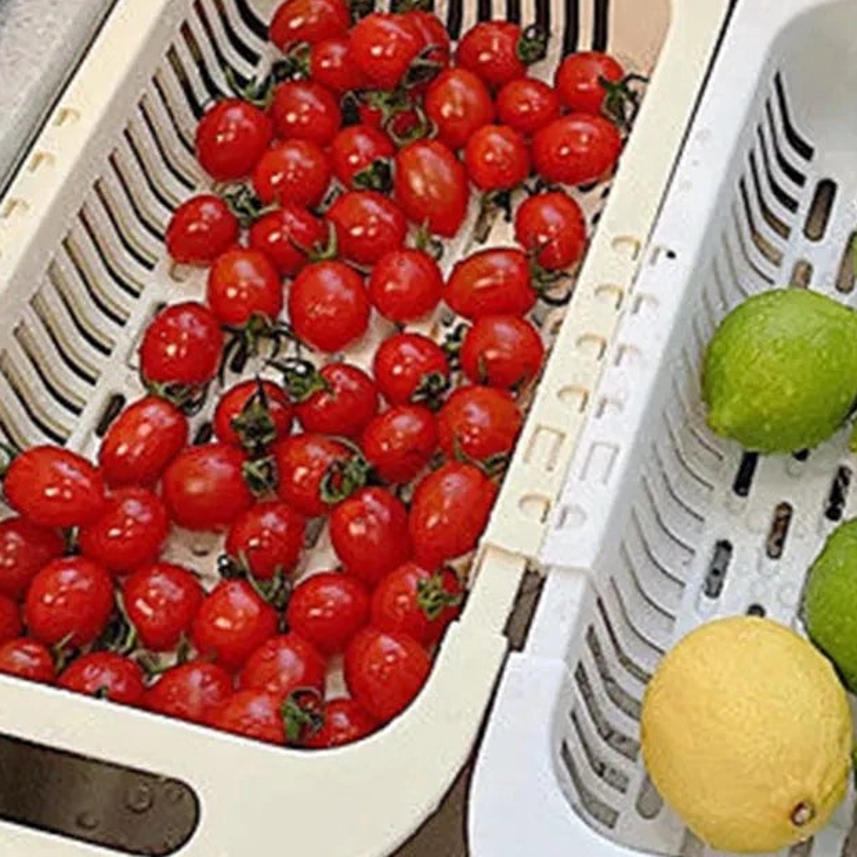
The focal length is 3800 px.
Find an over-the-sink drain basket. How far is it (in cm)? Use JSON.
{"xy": [751, 535], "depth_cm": 108.8}
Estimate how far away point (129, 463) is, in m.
1.08
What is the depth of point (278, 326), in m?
1.13
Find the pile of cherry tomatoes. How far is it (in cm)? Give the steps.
Location: (307, 389)
Edges: (129, 702), (516, 31)
Size in pixels = sqrt((516 - 129)^2 + (702 - 31)^2) = 775 px
Real size: about 22.5 cm
Depth = focal length * real size / size in pixels = 3800 * 22.5 / 775 = 110.3 cm
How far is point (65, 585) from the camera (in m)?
1.05
